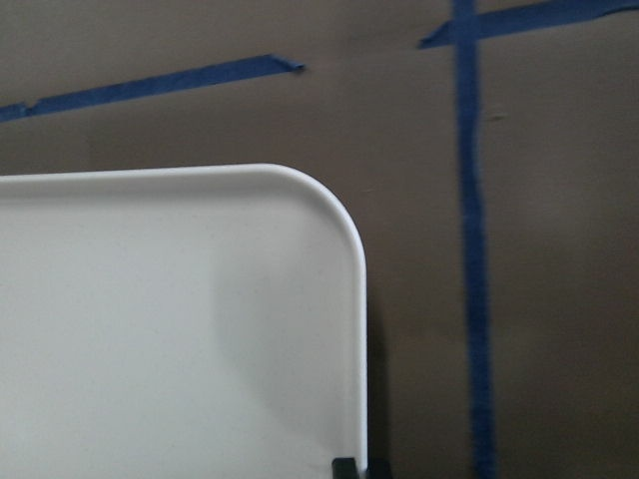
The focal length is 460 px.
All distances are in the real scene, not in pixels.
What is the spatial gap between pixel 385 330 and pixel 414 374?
0.03 meters

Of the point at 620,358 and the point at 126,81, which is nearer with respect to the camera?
the point at 620,358

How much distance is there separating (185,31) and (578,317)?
23.7 centimetres

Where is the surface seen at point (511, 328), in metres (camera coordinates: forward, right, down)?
(0.202, 0.084, 0.040)

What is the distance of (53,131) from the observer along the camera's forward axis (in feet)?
0.96

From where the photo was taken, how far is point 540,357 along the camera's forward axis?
19.9 centimetres

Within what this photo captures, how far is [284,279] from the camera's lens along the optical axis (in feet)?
0.60

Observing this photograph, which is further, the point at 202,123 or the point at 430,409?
the point at 202,123

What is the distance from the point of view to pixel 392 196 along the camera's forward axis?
21.5 centimetres

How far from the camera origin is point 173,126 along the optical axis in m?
0.26

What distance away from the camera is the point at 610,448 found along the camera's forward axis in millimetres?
193

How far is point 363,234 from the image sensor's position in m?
0.22

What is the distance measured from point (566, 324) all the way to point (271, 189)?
0.14 m

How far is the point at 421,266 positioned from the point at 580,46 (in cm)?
10.9

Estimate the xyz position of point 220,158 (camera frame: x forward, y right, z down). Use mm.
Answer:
(248, -54, -43)

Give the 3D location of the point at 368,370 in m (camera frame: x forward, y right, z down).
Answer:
(0.230, 0.024, 0.066)

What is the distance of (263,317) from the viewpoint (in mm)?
186

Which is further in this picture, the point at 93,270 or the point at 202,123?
the point at 202,123

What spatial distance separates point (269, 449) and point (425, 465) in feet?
0.28

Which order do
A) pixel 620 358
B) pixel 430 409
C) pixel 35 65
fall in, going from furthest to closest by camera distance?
1. pixel 35 65
2. pixel 430 409
3. pixel 620 358

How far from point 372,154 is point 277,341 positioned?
96 millimetres

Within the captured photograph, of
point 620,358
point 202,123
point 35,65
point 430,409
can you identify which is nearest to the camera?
point 620,358

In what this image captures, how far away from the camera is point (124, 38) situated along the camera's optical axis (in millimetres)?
264
